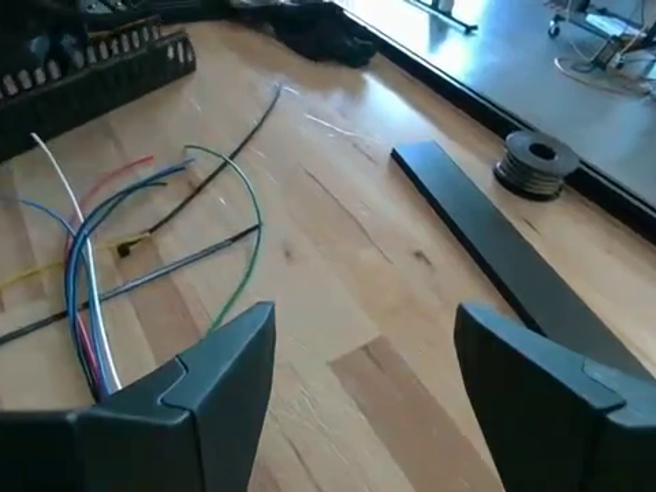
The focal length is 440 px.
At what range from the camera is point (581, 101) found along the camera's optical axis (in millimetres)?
2336

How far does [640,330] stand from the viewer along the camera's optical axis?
1.034ft

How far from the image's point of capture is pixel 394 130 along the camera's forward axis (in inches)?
18.12

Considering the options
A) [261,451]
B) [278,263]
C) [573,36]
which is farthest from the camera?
[573,36]

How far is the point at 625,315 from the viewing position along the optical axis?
12.71 inches

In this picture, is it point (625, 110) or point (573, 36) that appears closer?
point (625, 110)

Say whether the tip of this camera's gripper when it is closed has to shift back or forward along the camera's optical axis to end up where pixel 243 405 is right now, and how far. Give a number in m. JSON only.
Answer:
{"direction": "back", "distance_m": 0.032}

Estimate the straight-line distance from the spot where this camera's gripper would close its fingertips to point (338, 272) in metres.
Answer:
0.209

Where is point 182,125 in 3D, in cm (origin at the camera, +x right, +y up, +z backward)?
(-13.8, 11.4, -41.9)

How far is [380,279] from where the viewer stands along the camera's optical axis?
31.7 cm

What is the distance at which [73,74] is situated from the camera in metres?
0.375

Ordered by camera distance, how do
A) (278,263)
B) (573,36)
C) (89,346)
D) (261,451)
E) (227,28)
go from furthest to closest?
(573,36)
(227,28)
(278,263)
(89,346)
(261,451)

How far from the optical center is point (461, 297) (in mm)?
315

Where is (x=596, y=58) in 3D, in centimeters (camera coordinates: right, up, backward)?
(165.5, 115.9, -270.6)

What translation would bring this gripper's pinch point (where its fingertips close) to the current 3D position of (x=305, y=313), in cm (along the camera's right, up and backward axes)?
(-2.6, -2.5, -18.1)

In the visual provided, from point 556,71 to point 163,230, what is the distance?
2846 millimetres

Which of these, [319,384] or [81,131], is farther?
[81,131]

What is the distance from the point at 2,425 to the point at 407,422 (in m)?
0.240

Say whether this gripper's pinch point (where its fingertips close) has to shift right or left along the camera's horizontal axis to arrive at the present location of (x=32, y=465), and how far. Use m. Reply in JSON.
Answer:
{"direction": "left", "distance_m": 0.034}

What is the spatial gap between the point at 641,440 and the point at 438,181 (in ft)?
1.181

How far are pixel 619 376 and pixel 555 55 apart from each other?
322.4cm

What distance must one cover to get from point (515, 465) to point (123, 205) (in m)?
0.327

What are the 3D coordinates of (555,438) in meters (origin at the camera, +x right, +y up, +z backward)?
(0.035, -0.030, -0.068)

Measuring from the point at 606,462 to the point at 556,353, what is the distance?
2.2 centimetres

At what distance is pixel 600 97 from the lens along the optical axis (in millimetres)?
2405

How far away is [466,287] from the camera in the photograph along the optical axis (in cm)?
32.2
